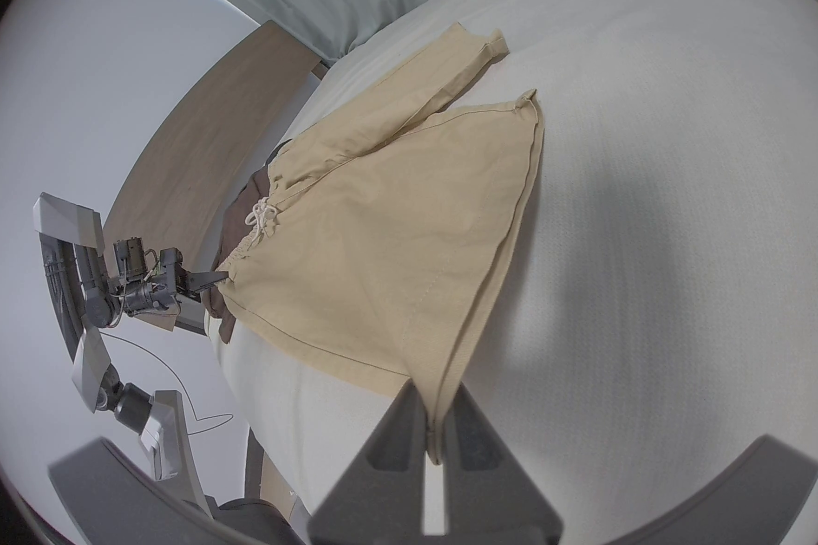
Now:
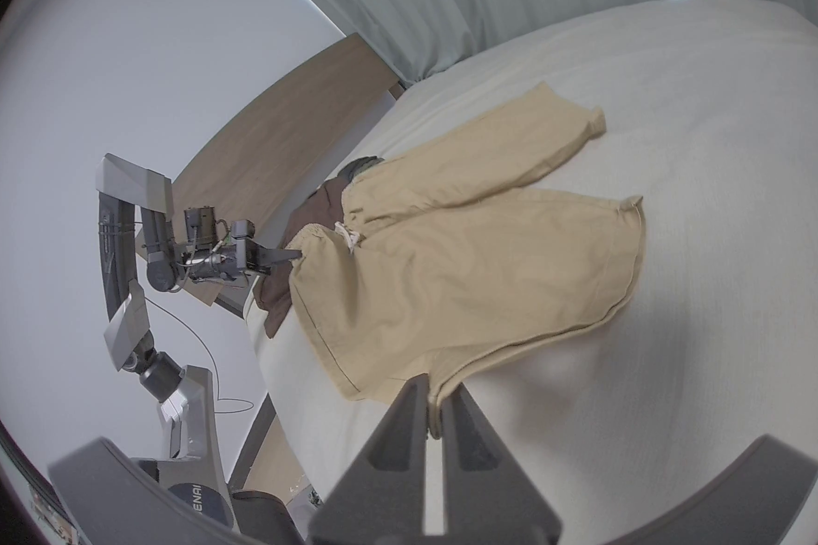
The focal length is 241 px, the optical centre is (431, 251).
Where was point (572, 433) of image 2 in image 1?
[501, 357]
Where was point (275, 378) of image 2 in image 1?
[237, 381]
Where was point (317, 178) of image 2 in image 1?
[249, 173]
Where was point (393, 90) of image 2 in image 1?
[317, 71]
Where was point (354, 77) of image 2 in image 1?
[273, 64]
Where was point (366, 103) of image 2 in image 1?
[290, 88]
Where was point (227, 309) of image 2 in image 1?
[188, 329]
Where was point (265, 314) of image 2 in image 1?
[219, 321]
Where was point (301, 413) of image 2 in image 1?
[259, 405]
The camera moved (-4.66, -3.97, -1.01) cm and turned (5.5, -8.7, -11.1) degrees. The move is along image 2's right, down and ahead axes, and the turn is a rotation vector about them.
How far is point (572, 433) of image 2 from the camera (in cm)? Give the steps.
Match in image 1: (501, 357)
Lens distortion: too large to triangulate
Estimated depth ≈ 11.4 cm
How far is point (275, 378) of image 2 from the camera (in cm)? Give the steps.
Match in image 1: (237, 381)
Lens distortion: too large to triangulate
Estimated depth ≈ 34.8 cm
